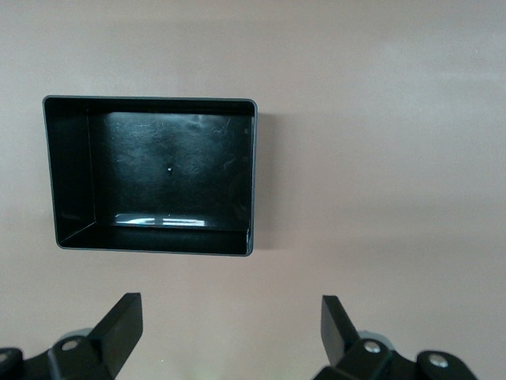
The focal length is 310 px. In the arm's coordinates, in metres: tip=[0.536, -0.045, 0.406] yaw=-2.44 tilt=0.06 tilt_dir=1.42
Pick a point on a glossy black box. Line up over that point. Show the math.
Glossy black box: at (153, 173)
Where the gripper would land: (257, 188)
Error right in the image ≈ -0.190 m
Error up in the image ≈ 0.031 m
Image right, in the arm's axes = (cos(yaw), sin(yaw)) = (cos(-2.44), sin(-2.44)) = (-0.764, -0.645)
Image up, in the arm's axes = (-sin(yaw), cos(yaw)) = (0.645, -0.764)
Move = error right · image right + error up · image up = -0.190 · (-0.764, -0.645) + 0.031 · (0.645, -0.764) = (0.165, 0.099) m
Goal = tip + move = (0.536, -0.045) + (0.165, 0.099) = (0.701, 0.054) m
Distance to move = √(0.165² + 0.099²) = 0.192 m
Lined up before the move (within 0.02 m)? 0.192 ≥ 0.02, so no
